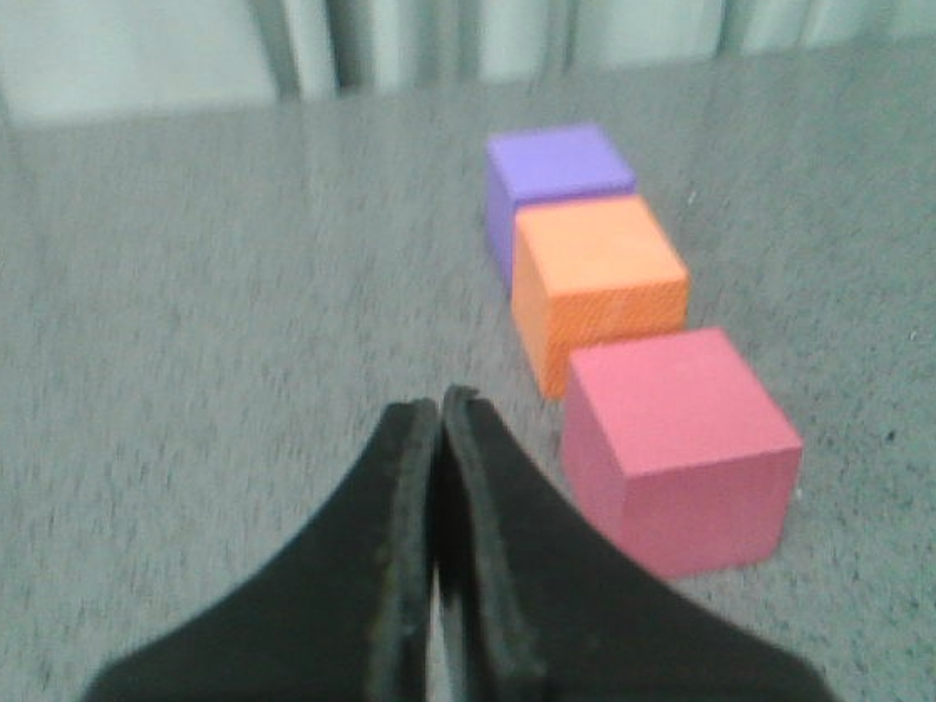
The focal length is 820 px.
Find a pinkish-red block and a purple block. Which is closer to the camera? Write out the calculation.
Pinkish-red block: at (682, 451), depth ≈ 26.0 cm
Purple block: at (566, 163), depth ≈ 41.8 cm
Depths: 26.0 < 41.8
Closer to the camera: pinkish-red block
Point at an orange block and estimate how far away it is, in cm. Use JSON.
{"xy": [600, 277], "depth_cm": 34.0}
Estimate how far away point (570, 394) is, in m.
0.31
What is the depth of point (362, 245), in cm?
47.1
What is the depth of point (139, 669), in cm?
5.8
